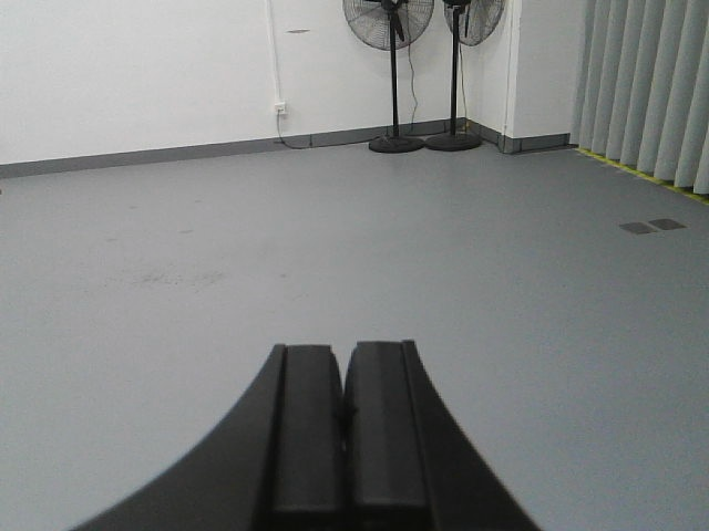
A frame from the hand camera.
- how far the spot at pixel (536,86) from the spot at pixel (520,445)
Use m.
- ~2.59 metres
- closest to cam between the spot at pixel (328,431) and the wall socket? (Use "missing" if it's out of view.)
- The spot at pixel (328,431)
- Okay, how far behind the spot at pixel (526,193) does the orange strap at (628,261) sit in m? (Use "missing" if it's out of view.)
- missing
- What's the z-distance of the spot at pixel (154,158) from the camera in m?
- ~3.80 metres
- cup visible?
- No
